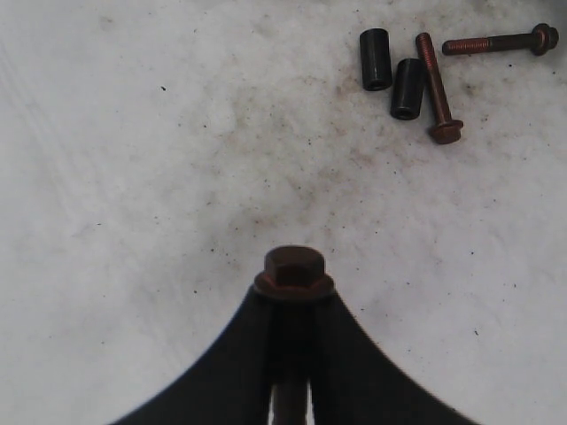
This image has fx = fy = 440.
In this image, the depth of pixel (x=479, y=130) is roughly 28.3 cm.
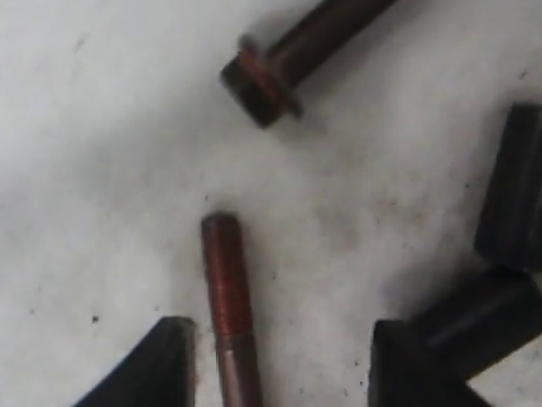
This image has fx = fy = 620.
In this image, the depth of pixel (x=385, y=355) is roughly 10.6 cm.
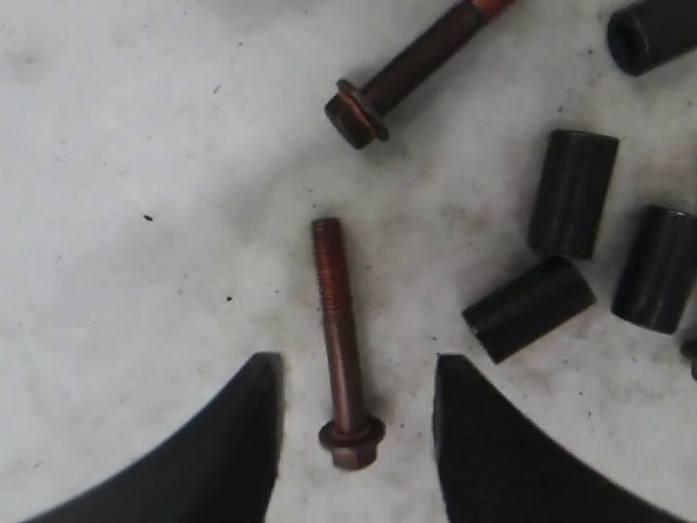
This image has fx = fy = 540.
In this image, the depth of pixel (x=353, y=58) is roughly 15.5 cm.
